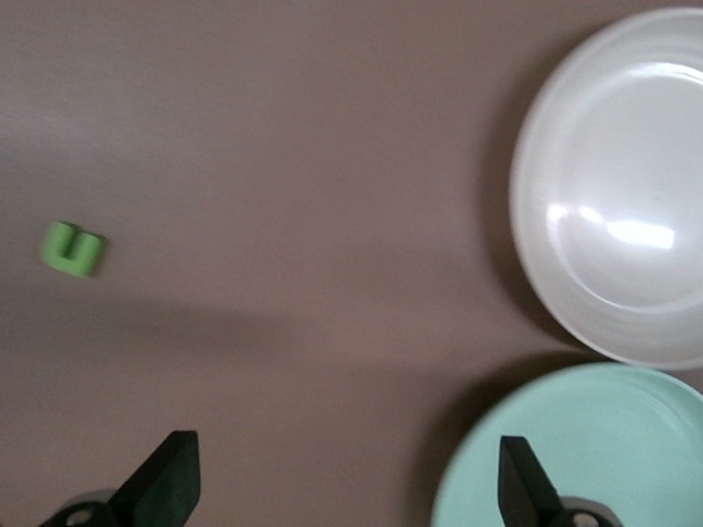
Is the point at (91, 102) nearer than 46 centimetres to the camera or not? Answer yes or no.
Yes.
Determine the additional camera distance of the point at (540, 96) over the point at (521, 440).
14.8 centimetres.
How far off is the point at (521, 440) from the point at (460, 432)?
17.9 centimetres.
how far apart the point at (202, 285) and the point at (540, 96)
22.0 centimetres.
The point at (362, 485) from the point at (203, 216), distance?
18.4 centimetres.
